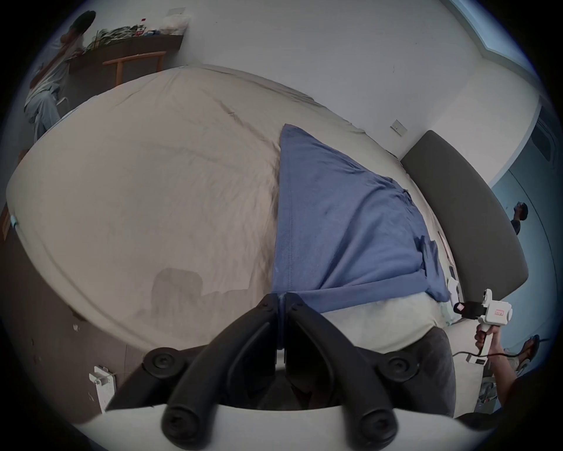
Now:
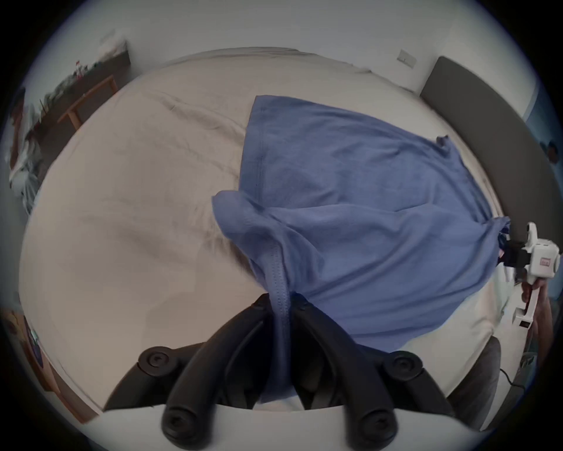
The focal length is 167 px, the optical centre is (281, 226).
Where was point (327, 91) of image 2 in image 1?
[324, 140]
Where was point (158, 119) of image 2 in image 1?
[218, 115]
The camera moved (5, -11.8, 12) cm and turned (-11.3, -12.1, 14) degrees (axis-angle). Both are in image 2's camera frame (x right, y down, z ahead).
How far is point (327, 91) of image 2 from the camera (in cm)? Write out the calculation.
Same point in image 1: (324, 140)
Lens distortion: too large to triangulate
Depth ≈ 29.2 cm
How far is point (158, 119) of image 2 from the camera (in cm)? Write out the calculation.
Same point in image 1: (218, 115)
Lens distortion: too large to triangulate
Depth ≈ 19.3 cm
